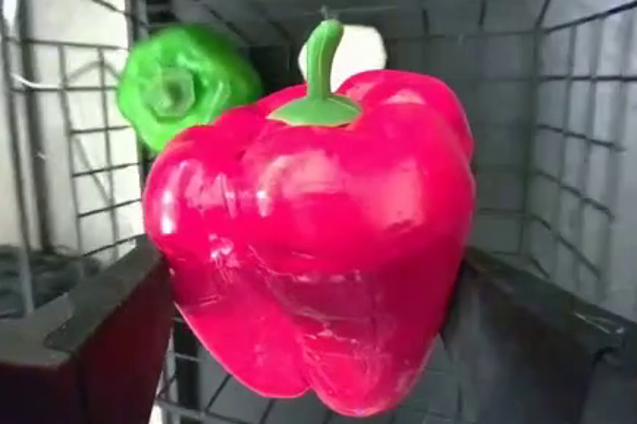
From the hand's current position, the garlic at (357, 44) is to the right.
The fingertips lie closer to one of the red bell pepper at (317, 235) and the green pepper at (184, 79): the red bell pepper.
According to the wrist camera, the garlic at (357, 44) sits relative to the claw's center line at 3.4 cm up.
